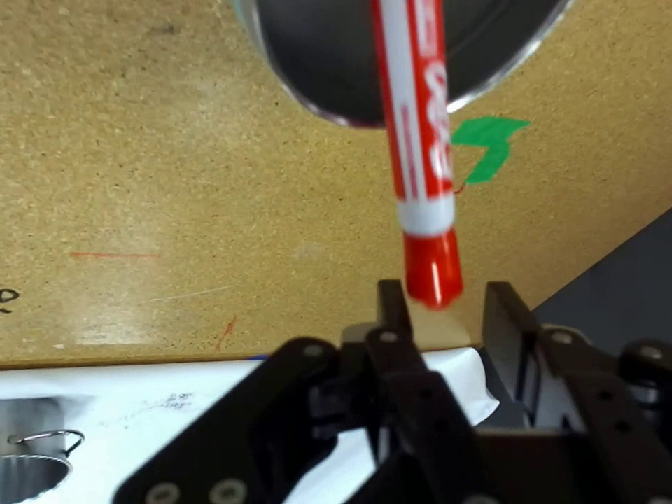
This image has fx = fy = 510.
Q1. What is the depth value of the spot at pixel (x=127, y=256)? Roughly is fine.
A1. 33 centimeters.

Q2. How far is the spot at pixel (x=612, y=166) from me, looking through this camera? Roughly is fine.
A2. 47 centimeters.

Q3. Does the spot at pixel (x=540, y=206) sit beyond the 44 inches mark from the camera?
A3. No.

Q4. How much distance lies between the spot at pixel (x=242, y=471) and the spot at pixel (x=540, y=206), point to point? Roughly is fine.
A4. 45 centimeters.

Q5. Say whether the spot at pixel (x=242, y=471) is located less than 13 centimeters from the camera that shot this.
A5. Yes.

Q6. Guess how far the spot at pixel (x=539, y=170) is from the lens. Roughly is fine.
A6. 43 centimeters.

